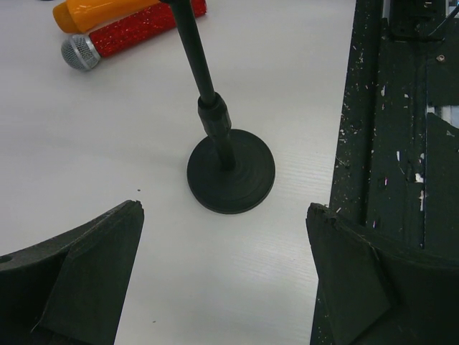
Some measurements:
1. Fingertips to the red glitter microphone: how far?
(A) 25.5 cm
(B) 58.4 cm
(C) 38.6 cm
C
2. 33 cm forward along the gripper axis — would that still leave it short of the stand @ (232, 169)?
(A) No
(B) Yes
A
3. Which direction and how far sideways to align the fingertips with the stand @ (232, 169)?
0.7 cm right
